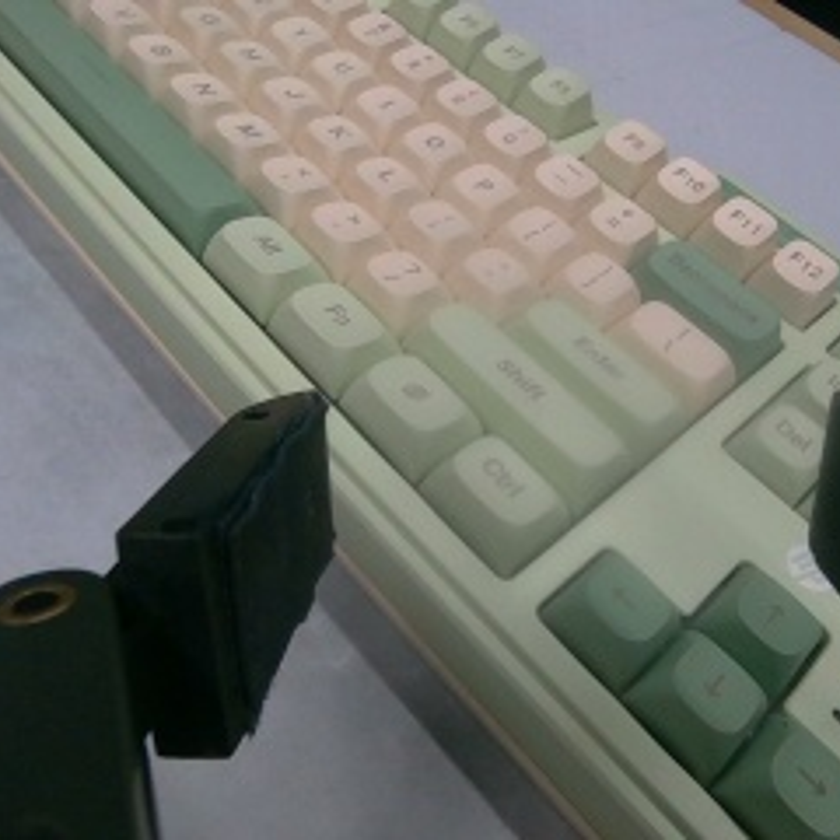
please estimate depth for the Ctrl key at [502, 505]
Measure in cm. 13.1cm.
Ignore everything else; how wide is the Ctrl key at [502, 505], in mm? 22mm.
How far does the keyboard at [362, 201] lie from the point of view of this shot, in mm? 177mm.
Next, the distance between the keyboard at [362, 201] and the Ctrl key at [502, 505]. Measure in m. 0.086m.
